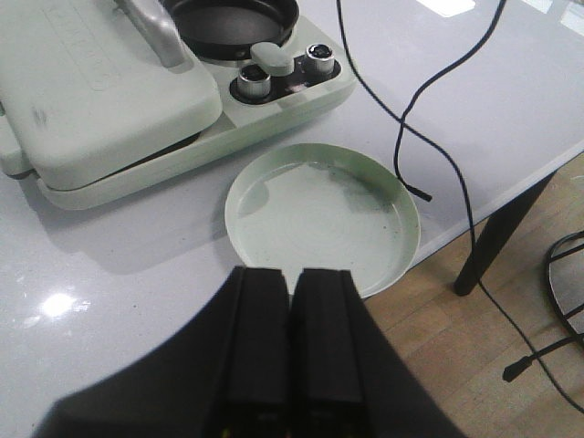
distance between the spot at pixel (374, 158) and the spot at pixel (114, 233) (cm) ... 28
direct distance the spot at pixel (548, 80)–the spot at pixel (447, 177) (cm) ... 26
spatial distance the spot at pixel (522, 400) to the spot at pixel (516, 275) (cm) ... 36
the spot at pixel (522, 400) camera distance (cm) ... 113
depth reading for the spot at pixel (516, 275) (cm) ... 135
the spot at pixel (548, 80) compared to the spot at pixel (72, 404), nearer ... spot at pixel (72, 404)
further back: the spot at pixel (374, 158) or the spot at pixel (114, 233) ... spot at pixel (374, 158)
